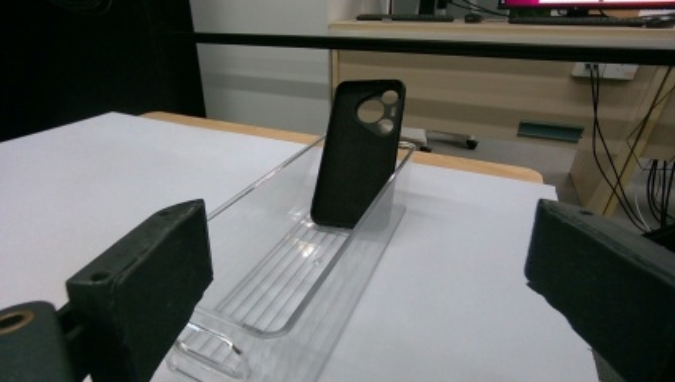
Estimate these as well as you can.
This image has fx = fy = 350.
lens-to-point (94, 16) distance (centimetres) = 135.2
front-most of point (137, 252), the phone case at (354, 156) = point (137, 252)
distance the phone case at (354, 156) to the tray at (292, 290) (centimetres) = 15.3
